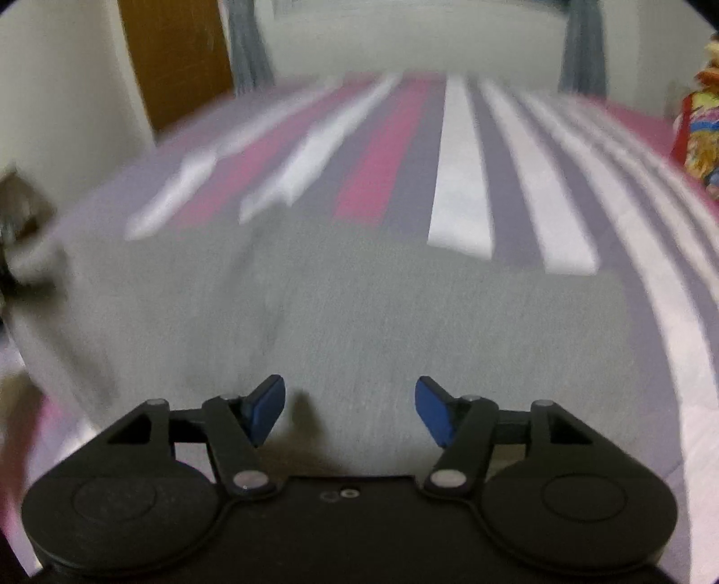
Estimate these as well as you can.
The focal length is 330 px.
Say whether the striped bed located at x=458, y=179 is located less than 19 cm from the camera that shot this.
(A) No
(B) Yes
A
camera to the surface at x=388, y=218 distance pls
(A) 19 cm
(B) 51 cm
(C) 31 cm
C
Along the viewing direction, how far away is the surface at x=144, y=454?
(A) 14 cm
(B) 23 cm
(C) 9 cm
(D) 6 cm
D
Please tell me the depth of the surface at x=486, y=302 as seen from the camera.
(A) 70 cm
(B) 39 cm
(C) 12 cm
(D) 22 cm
D
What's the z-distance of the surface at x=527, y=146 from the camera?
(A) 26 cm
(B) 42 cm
B
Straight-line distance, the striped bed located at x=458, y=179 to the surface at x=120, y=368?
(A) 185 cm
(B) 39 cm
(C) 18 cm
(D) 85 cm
B
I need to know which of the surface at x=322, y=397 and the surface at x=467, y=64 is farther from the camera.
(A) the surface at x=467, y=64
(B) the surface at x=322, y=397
A
